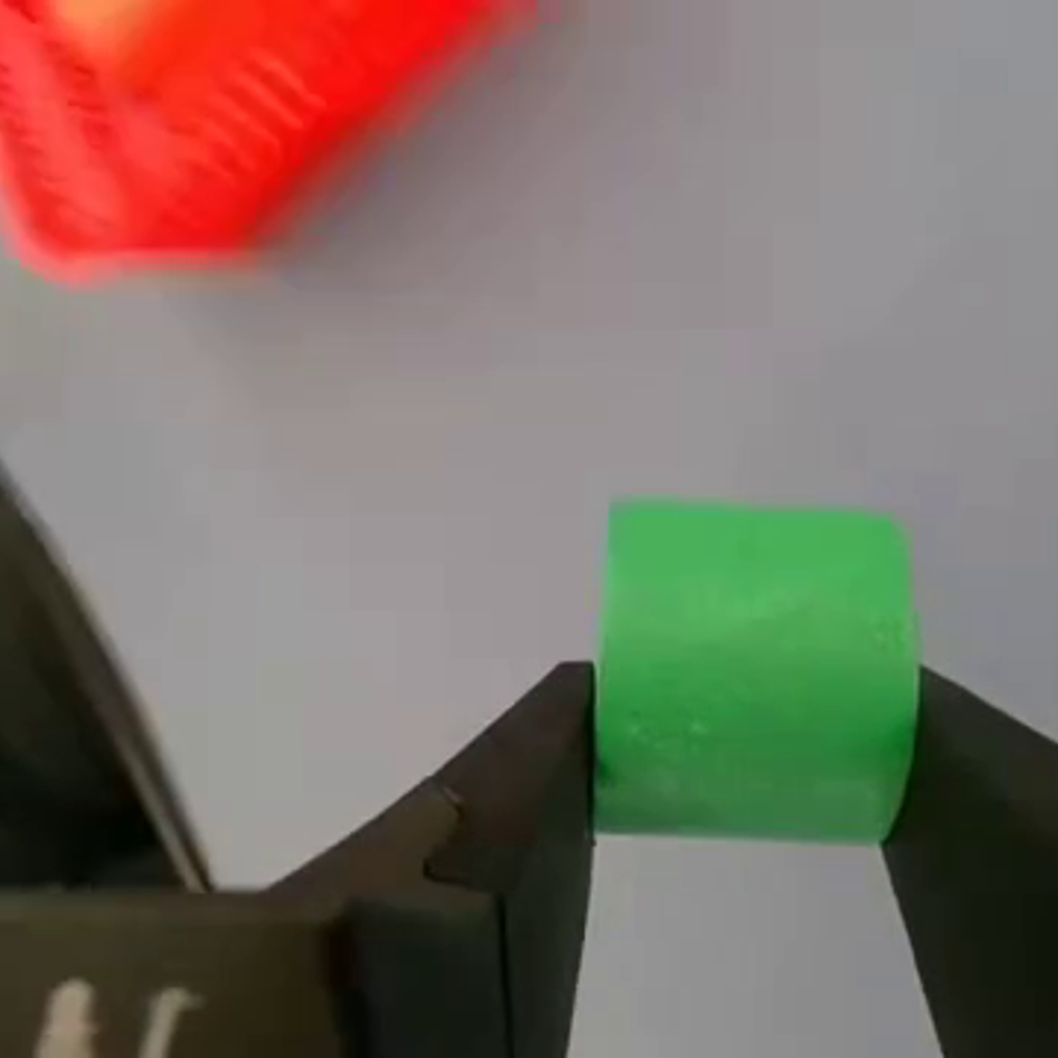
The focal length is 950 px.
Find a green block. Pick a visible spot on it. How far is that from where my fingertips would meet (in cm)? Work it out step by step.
Where the fingertips would meet: at (727, 696), depth ≈ 10.9 cm
Green block: at (759, 650), depth ≈ 9.1 cm
Ahead = object depth - fingertip depth = 9.1 - 10.9 = -1.8 cm
Right of the fingertips ≈ 0.1 cm
Down from the fingertips ≈ -0.7 cm
Distance = √(ahead² + right² + down²) = √((-1.8)² + 0.1² + (-0.7)²) = 1.9 cm
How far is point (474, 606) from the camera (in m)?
0.238
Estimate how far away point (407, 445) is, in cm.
24.4
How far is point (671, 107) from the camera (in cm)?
20.9
